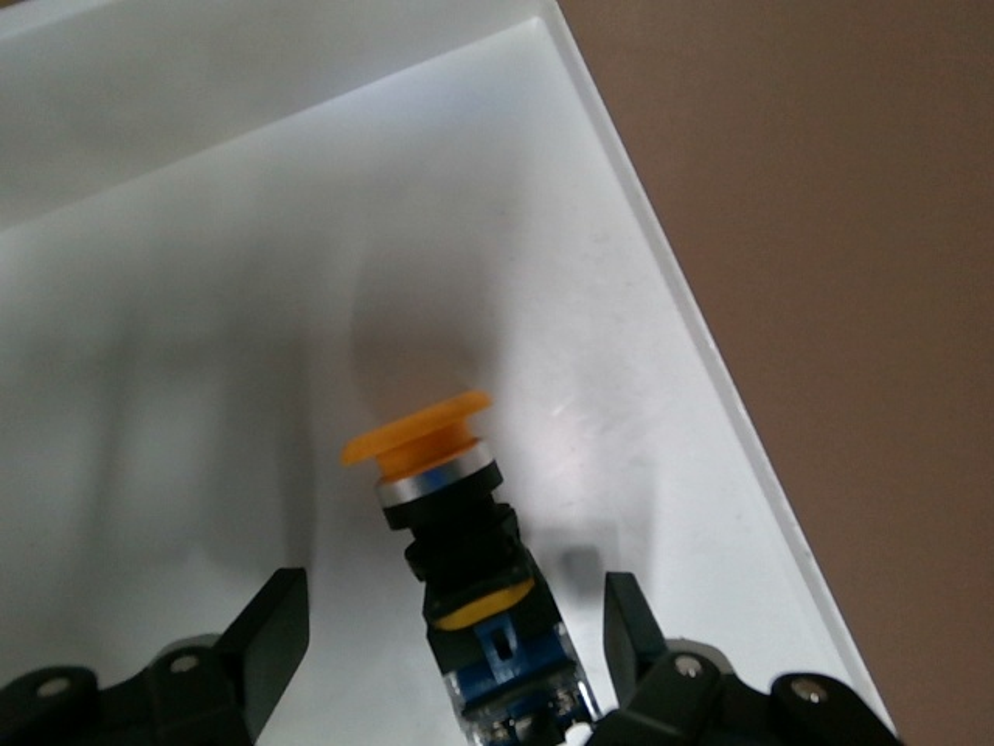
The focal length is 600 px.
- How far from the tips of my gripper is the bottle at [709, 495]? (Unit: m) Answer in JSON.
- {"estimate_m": null}
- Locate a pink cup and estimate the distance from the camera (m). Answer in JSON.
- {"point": null, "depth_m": null}
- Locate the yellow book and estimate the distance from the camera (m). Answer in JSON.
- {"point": null, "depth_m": null}
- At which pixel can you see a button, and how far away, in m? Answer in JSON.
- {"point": [458, 577], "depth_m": 0.132}
